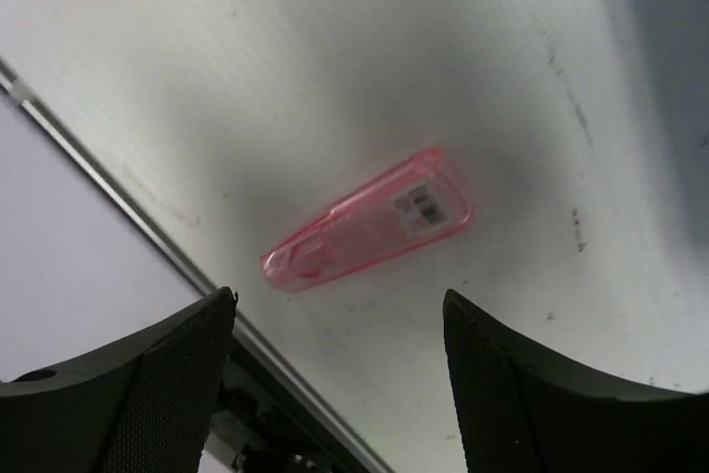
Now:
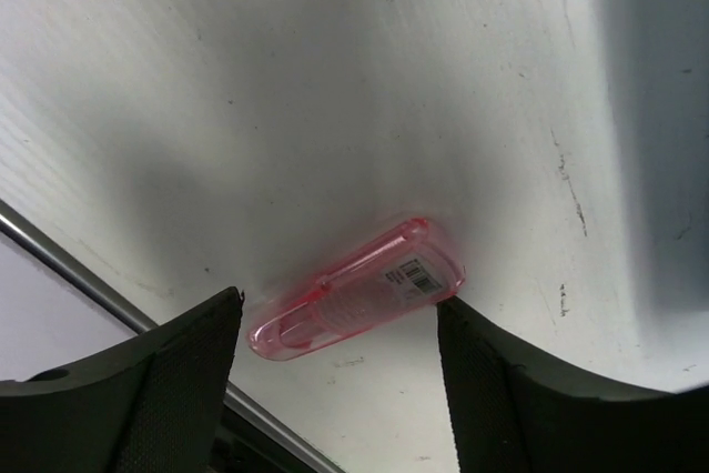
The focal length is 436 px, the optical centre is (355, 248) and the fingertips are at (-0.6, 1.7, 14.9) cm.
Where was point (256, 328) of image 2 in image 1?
[268, 254]
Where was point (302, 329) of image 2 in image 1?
[311, 257]
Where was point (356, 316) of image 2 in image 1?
[364, 247]
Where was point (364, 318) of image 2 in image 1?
[372, 249]
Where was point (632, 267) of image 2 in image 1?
[652, 182]
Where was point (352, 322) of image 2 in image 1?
[360, 253]
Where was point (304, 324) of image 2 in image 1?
[314, 253]
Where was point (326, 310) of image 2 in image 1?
[335, 238]
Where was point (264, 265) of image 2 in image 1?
[283, 192]
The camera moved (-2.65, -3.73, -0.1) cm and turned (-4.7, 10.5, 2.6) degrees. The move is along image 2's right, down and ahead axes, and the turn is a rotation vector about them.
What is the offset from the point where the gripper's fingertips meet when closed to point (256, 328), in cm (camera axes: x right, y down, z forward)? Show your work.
In image 1: (268, 254)
Lens distortion: small
Without the rotation = (268, 254) rotated by (4.7, -10.5, -2.6) degrees = (180, 223)
Parallax in y = 223 - 328 = -105 px
Pixels from centre = 223 - 248 = -25 px
Depth = (focal length * move down - pixels from centre * move ahead) / parallax = (436 * (-3.73) - (-25) * (-0.1)) / (-105) = (-1626.28 - 2.5) / (-105) = -1628.78 / (-105) = 15.5 cm
Right of the camera = (x - centre x) * depth / focal length = (256 - 355) * 15.5 / 436 = -3.5 cm
Down from the camera = (y - centre y) * depth / focal length = (328 - 248) * 15.5 / 436 = 2.8 cm
Offset = (right, down, depth) - fingertips = (-3.5, 2.8, 15.5) - (-0.6, 1.7, 14.9) = (-2.9, 1.1, 0.6) cm
Between the fingers? maybe
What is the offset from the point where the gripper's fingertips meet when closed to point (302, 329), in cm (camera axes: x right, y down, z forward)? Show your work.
In image 1: (311, 257)
Lens distortion: small
Without the rotation = (311, 257) rotated by (4.7, -10.5, -2.6) degrees = (227, 225)
Parallax in y = 225 - 329 = -104 px
Pixels from centre = 225 - 248 = -23 px
Depth = (focal length * move down - pixels from centre * move ahead) / parallax = (436 * (-3.73) - (-23) * (-0.1)) / (-104) = (-1626.28 - 2.3) / (-104) = -1628.58 / (-104) = 15.7 cm
Right of the camera = (x - centre x) * depth / focal length = (302 - 355) * 15.7 / 436 = -1.9 cm
Down from the camera = (y - centre y) * depth / focal length = (329 - 248) * 15.7 / 436 = 2.9 cm
Offset = (right, down, depth) - fingertips = (-1.9, 2.9, 15.7) - (-0.6, 1.7, 14.9) = (-1.3, 1.2, 0.8) cm
Between the fingers? maybe
